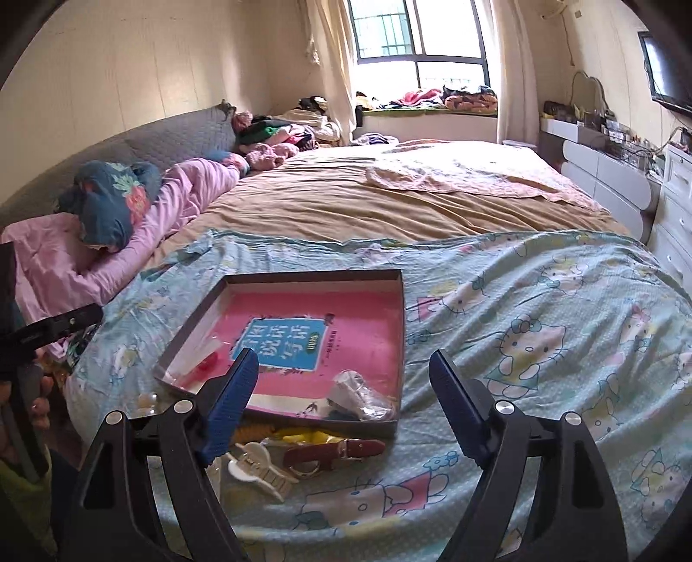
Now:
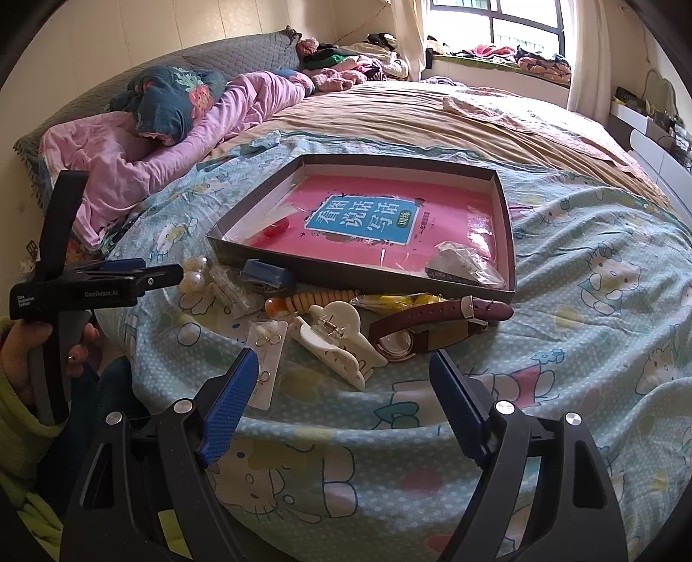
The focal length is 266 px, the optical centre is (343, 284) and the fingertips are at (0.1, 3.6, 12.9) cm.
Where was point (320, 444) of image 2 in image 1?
[256, 541]
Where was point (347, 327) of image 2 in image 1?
[261, 462]
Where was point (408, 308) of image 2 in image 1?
[303, 447]
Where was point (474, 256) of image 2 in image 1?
[362, 390]
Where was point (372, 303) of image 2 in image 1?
[277, 443]
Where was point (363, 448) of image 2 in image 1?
[284, 544]
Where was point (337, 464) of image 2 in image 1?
[274, 552]
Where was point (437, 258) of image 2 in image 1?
[335, 389]
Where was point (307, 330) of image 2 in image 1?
[233, 466]
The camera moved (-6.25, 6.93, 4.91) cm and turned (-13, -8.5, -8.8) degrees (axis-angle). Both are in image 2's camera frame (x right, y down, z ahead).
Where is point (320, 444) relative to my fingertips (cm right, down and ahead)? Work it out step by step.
Match in image 1: (256, 541)
Lens distortion: too large to triangulate
Depth by eye ≈ 13.4 cm
Right of the camera ≈ -1.3 cm
Down from the camera ≈ 9.3 cm
From the fingertips = (right, down, depth) - fingertips = (-1.3, 9.3, 13.4) - (0.1, 3.6, 12.9) = (-1.4, 5.7, 0.5) cm
Is that point where the fingertips would close? no
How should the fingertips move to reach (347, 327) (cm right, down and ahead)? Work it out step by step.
Match in image 1: (261, 462)
Lens distortion: too large to triangulate
Depth by eye ≈ 17.3 cm
Right of the camera = (x - centre x) · depth / focal length = (347 - 343) · 17.3 / 266 = 0.3 cm
Down from the camera = (y - centre y) · depth / focal length = (327 - 284) · 17.3 / 266 = 2.8 cm
From the fingertips = (right, down, depth) - fingertips = (0.3, 2.8, 17.3) - (0.1, 3.6, 12.9) = (0.2, -0.8, 4.4) cm
Is that point where the fingertips would close? no
